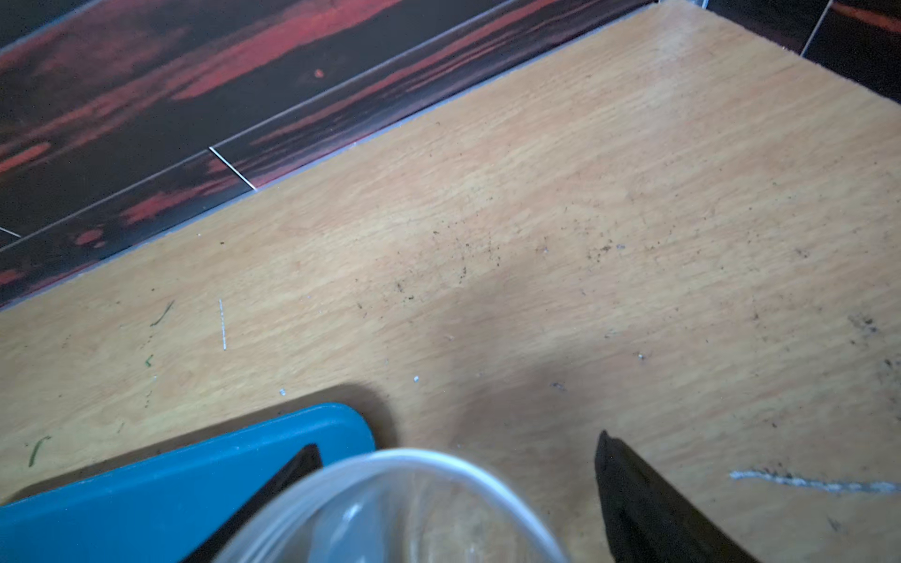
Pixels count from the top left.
* **gripper-frame in-plane TCP move to the blue tray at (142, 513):** 7.4 in left, 4.4 in down
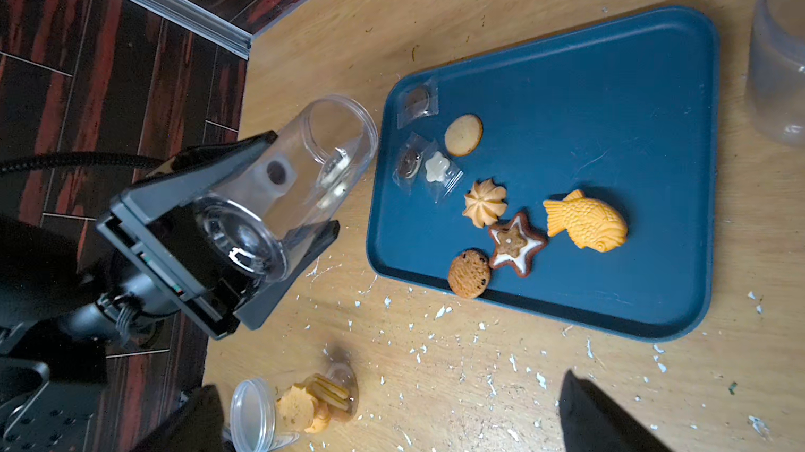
* **gripper-frame in-plane TCP move to the blue tray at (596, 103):** 6.5 in right, 0.9 in up
